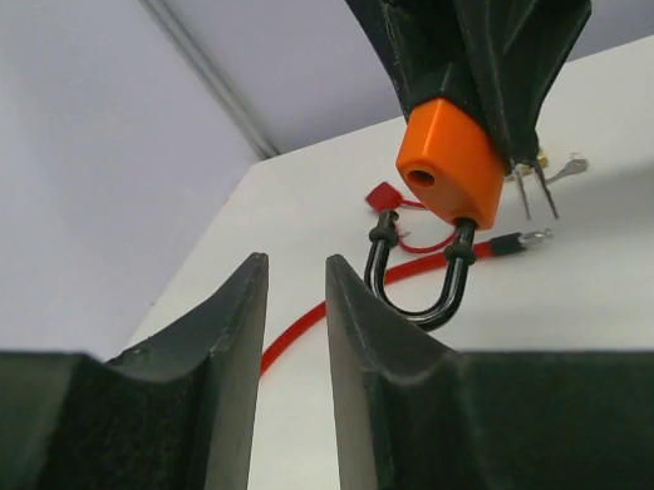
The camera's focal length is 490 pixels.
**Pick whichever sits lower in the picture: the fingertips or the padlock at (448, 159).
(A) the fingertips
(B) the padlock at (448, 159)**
A

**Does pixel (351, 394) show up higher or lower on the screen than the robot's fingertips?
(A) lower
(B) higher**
A

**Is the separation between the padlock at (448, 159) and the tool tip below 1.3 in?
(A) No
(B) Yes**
A

